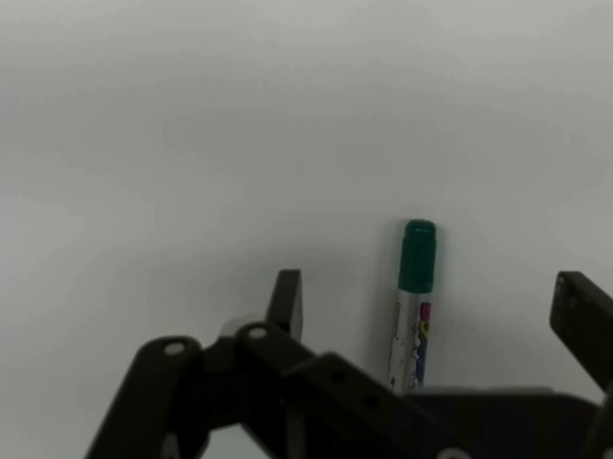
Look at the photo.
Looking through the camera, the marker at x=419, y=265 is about 8.7 inches away.
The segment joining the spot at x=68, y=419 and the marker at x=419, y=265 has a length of 8.1 inches.
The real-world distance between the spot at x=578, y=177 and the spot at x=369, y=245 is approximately 4.3 inches.
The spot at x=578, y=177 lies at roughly 8.7 inches from the camera.
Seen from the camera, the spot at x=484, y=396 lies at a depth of 3.7 inches.
